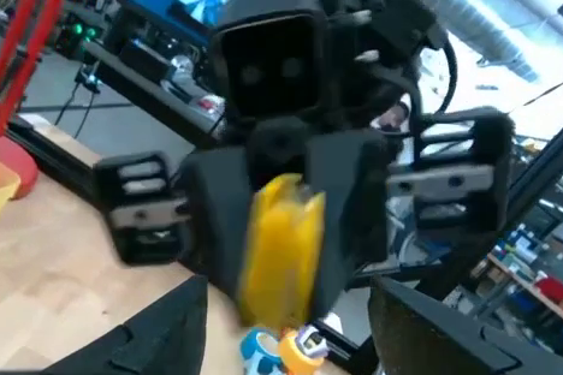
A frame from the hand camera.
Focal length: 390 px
jaws-to-yellow roll at 301,364 translation	5.8 centimetres to the right, then 30.3 centimetres down, then 32.7 centimetres forward
